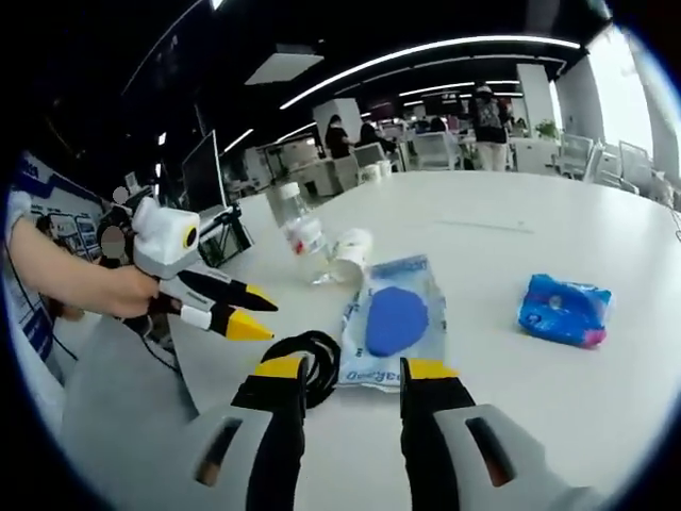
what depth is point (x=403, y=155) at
3.31 m.
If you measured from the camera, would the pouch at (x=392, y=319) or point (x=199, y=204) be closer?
The pouch at (x=392, y=319).
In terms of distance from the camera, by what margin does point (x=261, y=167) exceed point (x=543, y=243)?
4.71 m.
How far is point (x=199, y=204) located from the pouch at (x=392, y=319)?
0.74 m.
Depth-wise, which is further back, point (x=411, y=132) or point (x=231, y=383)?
Point (x=411, y=132).
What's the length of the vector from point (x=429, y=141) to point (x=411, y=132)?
0.67 m.
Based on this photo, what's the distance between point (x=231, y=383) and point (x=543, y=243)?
0.56 m.
